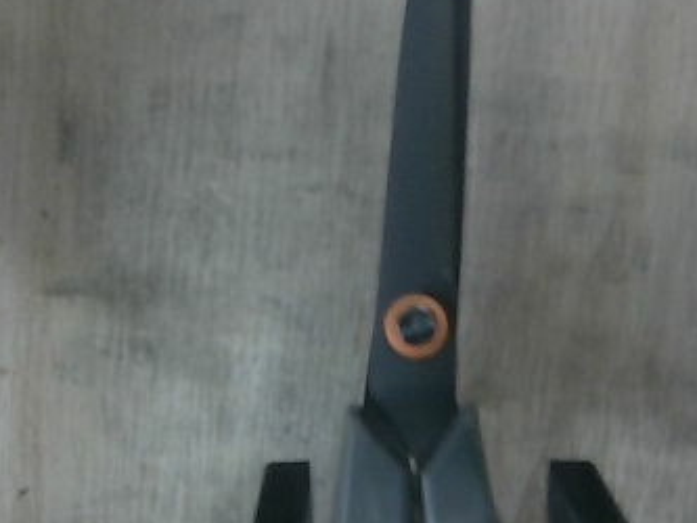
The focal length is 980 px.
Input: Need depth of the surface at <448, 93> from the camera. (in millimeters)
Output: 163
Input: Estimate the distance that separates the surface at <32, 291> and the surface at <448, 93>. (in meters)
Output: 0.09
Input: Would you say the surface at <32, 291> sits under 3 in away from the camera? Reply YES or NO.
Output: NO
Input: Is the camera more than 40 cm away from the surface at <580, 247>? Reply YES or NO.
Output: NO
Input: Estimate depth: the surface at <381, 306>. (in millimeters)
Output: 155
